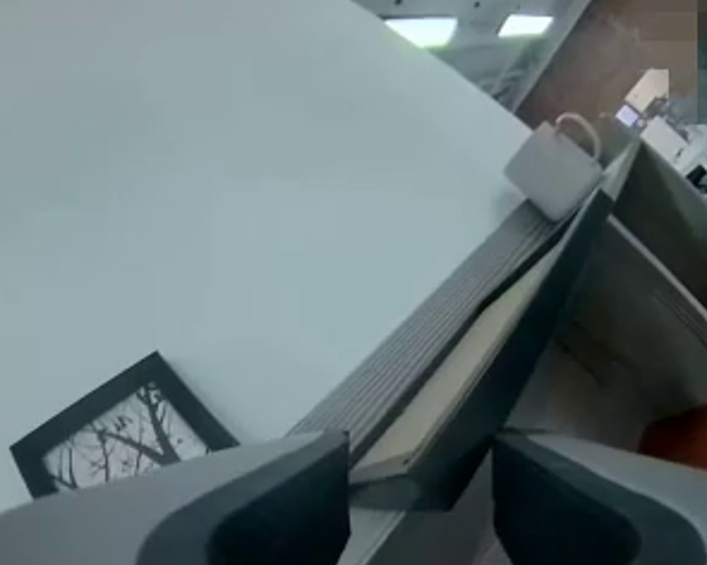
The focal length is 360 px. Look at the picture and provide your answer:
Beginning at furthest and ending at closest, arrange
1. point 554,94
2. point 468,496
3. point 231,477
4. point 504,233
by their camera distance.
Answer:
point 554,94 > point 504,233 > point 468,496 > point 231,477

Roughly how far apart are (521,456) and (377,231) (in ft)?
0.887

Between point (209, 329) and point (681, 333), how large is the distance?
0.375 m

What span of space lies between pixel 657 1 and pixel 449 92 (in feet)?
15.795

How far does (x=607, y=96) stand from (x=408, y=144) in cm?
488.3

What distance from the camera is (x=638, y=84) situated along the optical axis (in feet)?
10.324

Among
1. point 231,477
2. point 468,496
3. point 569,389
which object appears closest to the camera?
point 231,477

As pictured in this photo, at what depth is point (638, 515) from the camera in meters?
0.049

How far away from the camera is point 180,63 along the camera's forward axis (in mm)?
411

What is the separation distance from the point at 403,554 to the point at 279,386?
14.0cm

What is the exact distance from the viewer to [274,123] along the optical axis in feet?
1.279

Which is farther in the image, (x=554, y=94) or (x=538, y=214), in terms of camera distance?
(x=554, y=94)

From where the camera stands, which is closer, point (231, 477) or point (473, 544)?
point (231, 477)

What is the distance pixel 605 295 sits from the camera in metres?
0.264

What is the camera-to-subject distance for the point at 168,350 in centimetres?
24.9

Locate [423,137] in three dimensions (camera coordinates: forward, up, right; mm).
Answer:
(439, 188, 86)

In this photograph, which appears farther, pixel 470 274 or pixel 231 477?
pixel 470 274

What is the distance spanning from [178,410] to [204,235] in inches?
5.71

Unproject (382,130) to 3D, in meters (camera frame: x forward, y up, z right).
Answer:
(0.426, 0.189, 0.032)

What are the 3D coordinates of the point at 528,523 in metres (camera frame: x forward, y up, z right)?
(0.086, -0.070, 0.046)

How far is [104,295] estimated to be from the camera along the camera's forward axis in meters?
0.256

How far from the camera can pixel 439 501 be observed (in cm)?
10.2

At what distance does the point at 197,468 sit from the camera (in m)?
0.084
